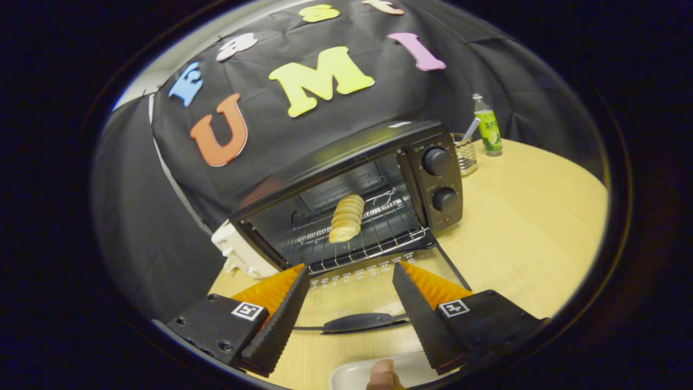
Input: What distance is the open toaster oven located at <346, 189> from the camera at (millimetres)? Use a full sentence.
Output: The estimated depth of the open toaster oven located at <346, 189> from the camera is 430 millimetres.
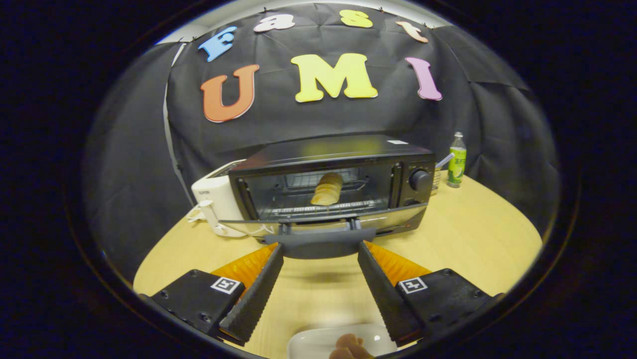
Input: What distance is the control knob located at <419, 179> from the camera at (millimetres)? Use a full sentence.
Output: The estimated depth of the control knob located at <419, 179> from the camera is 207 millimetres.
